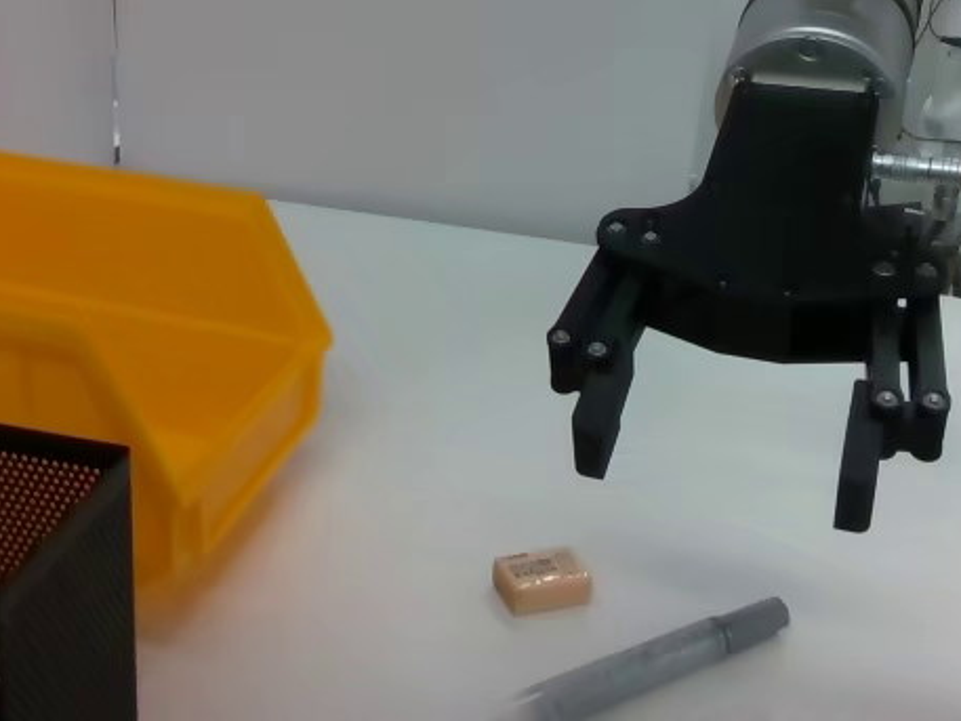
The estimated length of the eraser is 0.04 meters.
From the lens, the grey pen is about 0.45 meters away.
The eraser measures 0.02 meters across.
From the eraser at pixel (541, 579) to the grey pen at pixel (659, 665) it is 0.06 meters.
